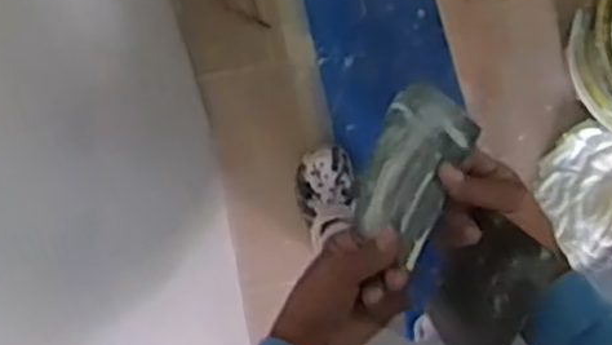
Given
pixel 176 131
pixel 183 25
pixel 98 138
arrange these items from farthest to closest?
pixel 183 25, pixel 176 131, pixel 98 138

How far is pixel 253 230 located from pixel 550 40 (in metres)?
0.869

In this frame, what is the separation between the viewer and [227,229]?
5.382 ft

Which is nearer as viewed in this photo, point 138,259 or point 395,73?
point 138,259

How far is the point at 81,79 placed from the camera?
1084 millimetres

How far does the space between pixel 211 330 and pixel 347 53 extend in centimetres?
62.6

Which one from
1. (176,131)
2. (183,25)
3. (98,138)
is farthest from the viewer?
(183,25)

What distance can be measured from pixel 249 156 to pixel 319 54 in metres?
0.237

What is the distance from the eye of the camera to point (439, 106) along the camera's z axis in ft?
2.154

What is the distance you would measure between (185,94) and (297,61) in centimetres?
23.6

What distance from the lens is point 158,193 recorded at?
1.226 meters

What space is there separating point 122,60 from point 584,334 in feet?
2.633

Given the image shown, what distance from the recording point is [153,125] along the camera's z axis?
1.276m

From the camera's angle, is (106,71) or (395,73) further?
(395,73)

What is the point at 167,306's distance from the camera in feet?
3.784

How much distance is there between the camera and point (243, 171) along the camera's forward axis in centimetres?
161.1

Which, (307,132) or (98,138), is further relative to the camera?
(307,132)

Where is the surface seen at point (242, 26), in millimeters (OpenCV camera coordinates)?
(-121, -276, 1615)

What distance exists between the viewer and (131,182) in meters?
1.151

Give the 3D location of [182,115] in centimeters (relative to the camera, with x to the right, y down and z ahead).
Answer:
(-20.8, -9.6, 144.1)

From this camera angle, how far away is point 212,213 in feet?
5.268

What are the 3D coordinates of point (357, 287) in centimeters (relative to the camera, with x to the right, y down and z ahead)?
(3.9, 8.8, 64.6)

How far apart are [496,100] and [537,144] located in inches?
2.49
